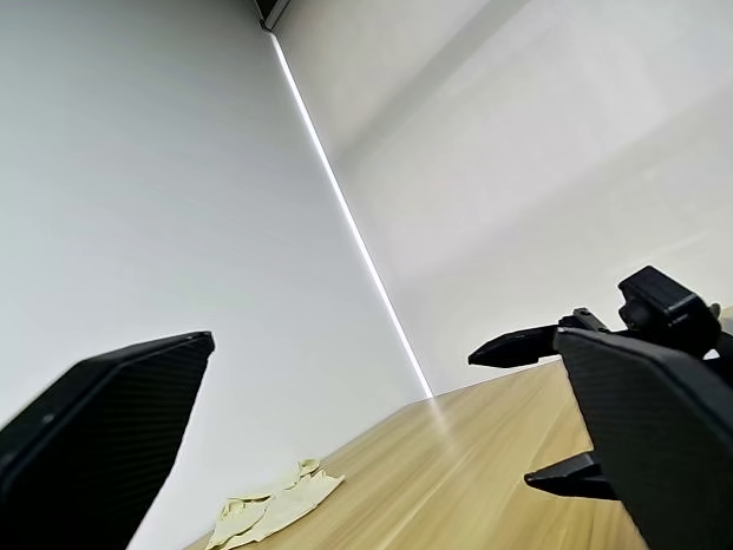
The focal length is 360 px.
Operator: In this image, is pixel column 387, row 365 over 50 cm away from the camera? Answer in JSON.
Robot: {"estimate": true}
Operator: In this image, is pixel column 574, row 37 over 33 cm away from the camera? Answer in JSON.
Robot: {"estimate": true}
Operator: In this image, is pixel column 214, row 184 over 40 cm away from the camera? Answer in JSON.
Robot: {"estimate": true}
Operator: In this image, is pixel column 458, row 339 over 200 cm away from the camera? Answer in JSON.
Robot: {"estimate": false}
